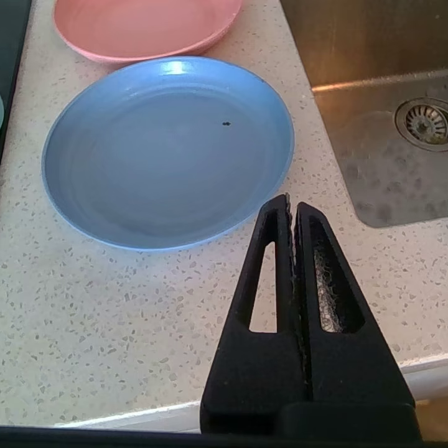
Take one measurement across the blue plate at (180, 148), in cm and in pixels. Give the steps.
Actual size ≈ 20.0 cm
Edges: (48, 193), (288, 113)
Size in the image = √((288 - 48)² + (193 - 113)²) = 253 px
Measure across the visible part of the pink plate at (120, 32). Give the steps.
Actual size ≈ 16.7 cm
Edges: (58, 32), (226, 32)
Size in the image = 226 - 58 = 168 px
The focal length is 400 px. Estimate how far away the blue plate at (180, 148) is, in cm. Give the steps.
Distance = focal length · actual size / size in the image = 400 · 20.0 / 253 = 31.6 cm
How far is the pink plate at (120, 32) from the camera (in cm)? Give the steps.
Distance = focal length · actual size / size in the image = 400 · 16.7 / 168 = 39.8 cm
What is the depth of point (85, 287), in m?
0.29
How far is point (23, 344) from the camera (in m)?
0.28
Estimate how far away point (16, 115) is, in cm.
37.4
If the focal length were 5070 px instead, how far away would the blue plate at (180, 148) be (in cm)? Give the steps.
Distance = focal length · actual size / size in the image = 5070 · 20.0 / 253 = 400.8 cm
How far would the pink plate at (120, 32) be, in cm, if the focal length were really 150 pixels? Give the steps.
Distance = focal length · actual size / size in the image = 150 · 16.7 / 168 = 14.9 cm
